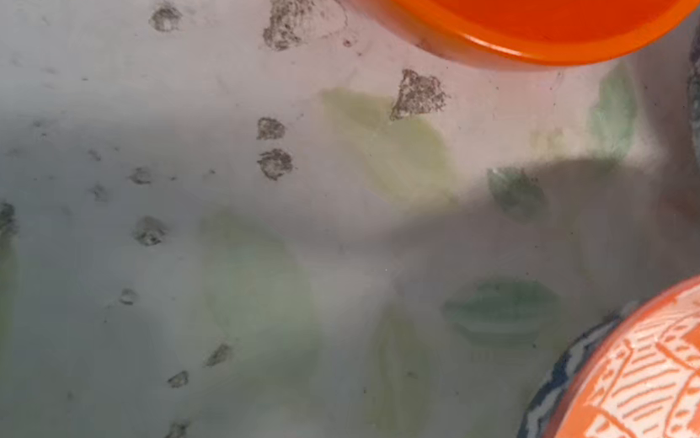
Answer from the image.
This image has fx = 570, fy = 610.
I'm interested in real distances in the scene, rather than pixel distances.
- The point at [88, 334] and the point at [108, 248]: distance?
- 0.7 inches
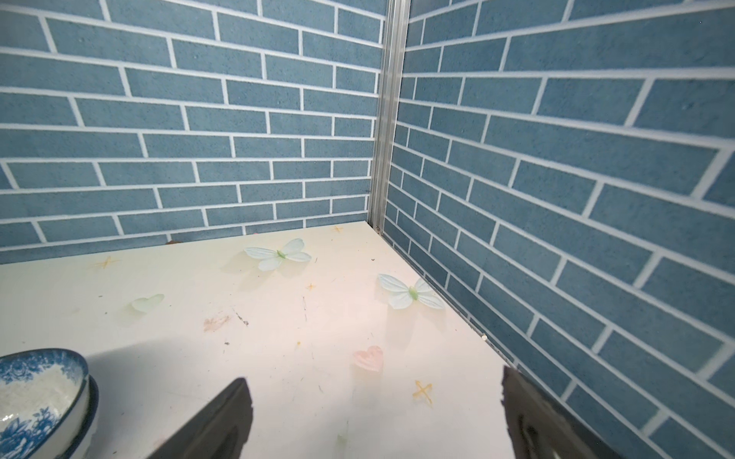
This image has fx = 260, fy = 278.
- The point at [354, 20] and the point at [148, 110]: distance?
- 14.3 inches
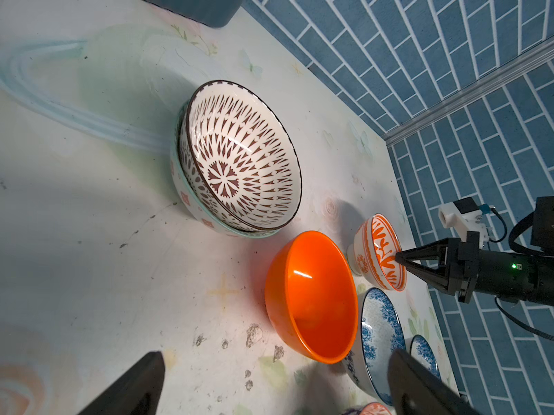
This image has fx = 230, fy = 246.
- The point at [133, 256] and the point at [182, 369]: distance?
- 3.3 inches
